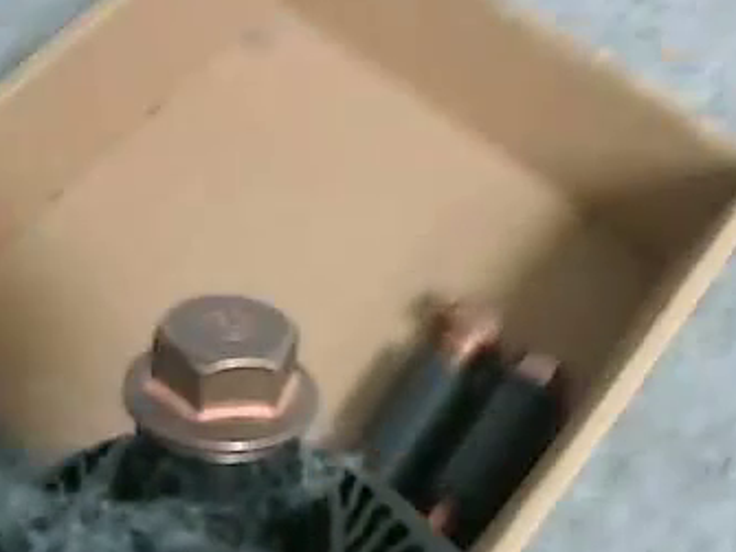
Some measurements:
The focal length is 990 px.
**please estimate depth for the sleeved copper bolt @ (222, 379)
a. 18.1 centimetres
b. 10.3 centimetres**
b. 10.3 centimetres

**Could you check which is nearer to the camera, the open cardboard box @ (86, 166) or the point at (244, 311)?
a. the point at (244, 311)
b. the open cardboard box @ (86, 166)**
a. the point at (244, 311)

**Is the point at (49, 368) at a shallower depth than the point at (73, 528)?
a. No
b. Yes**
a. No

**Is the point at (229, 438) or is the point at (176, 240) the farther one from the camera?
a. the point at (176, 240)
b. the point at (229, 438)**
a. the point at (176, 240)

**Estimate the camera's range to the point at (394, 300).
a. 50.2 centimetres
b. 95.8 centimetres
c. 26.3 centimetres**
c. 26.3 centimetres

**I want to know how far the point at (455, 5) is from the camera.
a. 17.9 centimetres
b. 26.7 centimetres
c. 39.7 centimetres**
b. 26.7 centimetres

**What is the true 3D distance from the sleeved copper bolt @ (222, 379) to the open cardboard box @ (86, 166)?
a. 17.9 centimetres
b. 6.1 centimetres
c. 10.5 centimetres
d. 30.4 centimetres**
a. 17.9 centimetres

